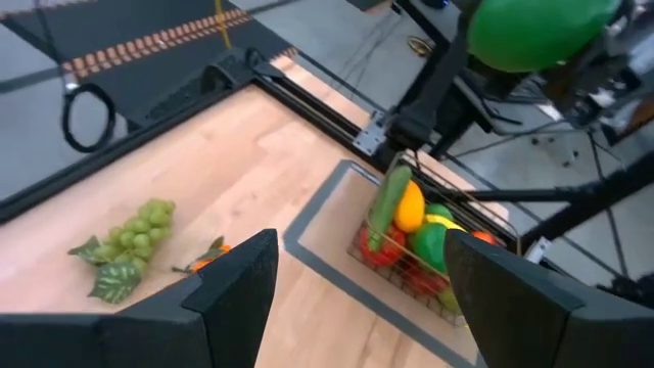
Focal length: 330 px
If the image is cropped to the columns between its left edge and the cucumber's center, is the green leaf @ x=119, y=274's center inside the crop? yes
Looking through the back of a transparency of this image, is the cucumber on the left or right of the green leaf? left
